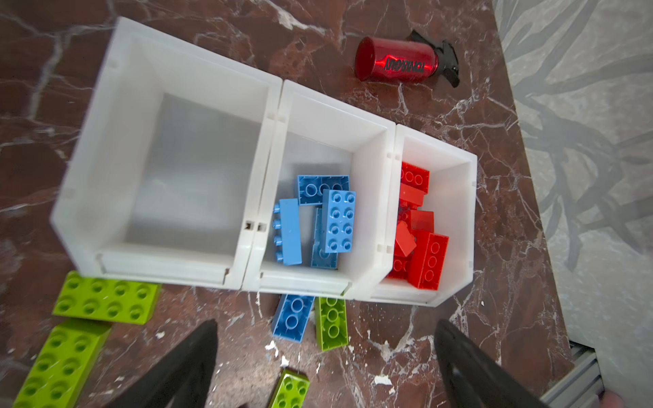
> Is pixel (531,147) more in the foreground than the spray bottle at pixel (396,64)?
No.
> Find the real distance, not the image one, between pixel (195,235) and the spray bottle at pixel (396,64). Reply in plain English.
About 0.307 meters.
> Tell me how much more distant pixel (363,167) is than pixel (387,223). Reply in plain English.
Close to 0.046 meters.
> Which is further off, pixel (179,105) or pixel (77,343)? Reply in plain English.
I'd go with pixel (179,105).
